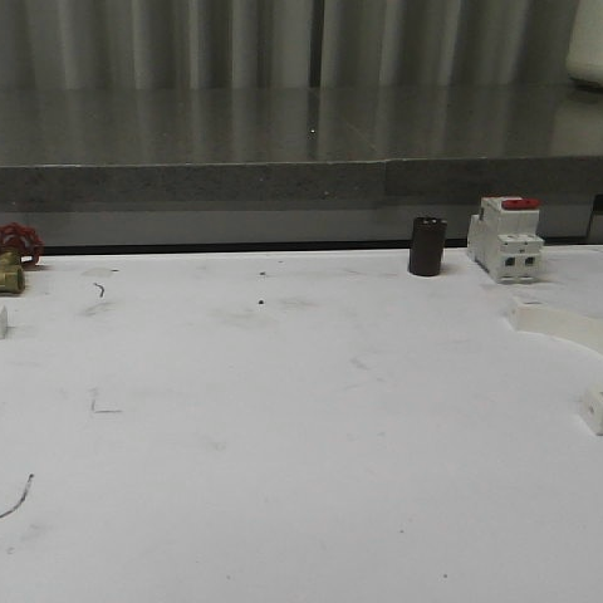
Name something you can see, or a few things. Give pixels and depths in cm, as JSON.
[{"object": "white container in background", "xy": [597, 55], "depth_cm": 101.7}, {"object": "dark brown cylindrical coupling", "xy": [426, 234], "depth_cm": 57.6}, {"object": "brass valve red handwheel", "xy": [14, 245], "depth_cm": 60.0}]
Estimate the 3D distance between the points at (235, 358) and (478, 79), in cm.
109.3
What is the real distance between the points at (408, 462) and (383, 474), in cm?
1.9
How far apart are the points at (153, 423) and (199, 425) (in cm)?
2.9
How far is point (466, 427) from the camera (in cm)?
38.4
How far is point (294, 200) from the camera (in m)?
0.630
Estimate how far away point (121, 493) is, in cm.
33.5
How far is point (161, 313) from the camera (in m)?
0.537
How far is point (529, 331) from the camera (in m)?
0.487
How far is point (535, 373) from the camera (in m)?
0.437
